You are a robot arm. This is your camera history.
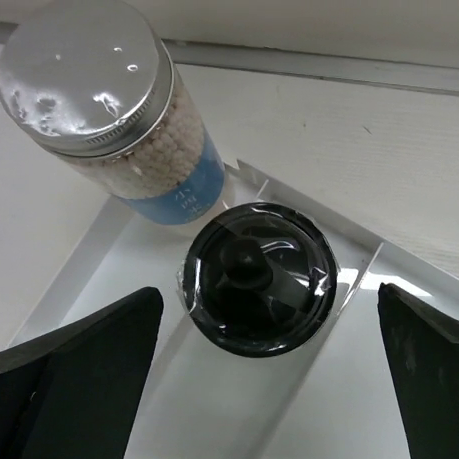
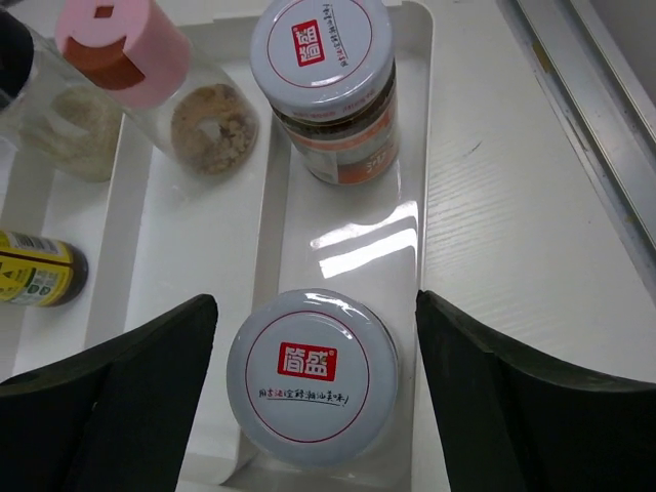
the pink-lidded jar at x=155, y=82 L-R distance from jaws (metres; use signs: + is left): +0.07
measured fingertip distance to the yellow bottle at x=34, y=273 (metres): 0.18
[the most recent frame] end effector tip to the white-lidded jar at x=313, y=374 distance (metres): 0.03
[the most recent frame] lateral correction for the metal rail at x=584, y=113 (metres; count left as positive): -0.16
